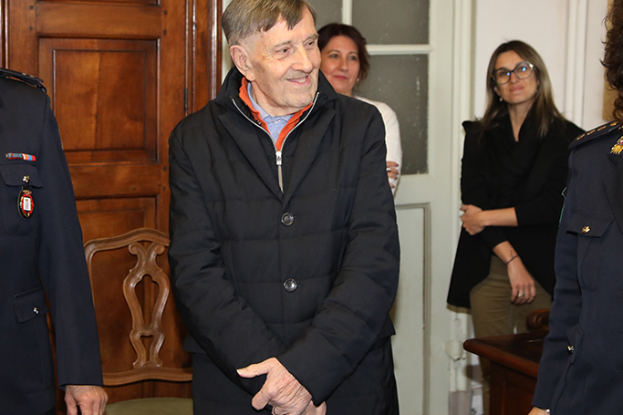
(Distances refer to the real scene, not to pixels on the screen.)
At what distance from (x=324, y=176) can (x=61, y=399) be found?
1.78m

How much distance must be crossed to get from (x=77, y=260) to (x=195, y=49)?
1498 millimetres

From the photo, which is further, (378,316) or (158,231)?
(158,231)

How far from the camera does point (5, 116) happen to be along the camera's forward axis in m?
2.11

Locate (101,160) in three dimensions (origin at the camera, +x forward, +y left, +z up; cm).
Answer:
(339, 79, 18)

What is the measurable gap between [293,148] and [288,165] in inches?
1.7

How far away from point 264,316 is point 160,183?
1.58 m

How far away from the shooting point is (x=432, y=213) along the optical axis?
3.97m

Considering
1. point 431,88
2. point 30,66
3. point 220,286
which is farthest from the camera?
point 431,88

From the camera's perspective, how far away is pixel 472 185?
11.7 ft

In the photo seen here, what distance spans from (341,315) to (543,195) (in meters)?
1.66

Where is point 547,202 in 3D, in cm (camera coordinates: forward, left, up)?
(335, -88, 2)

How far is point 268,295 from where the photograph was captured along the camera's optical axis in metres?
1.98

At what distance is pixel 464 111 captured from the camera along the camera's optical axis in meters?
3.98

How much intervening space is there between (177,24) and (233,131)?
5.02 feet

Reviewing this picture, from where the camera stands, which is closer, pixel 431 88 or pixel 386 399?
pixel 386 399

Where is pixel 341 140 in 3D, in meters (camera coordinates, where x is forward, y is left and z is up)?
(2.07, -0.07, 0.16)

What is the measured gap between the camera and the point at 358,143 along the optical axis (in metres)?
2.07

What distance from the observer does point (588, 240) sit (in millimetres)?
1886

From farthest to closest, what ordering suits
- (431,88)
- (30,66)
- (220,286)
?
(431,88) → (30,66) → (220,286)

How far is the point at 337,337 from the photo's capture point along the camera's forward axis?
6.27 feet

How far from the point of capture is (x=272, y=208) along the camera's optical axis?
1995mm
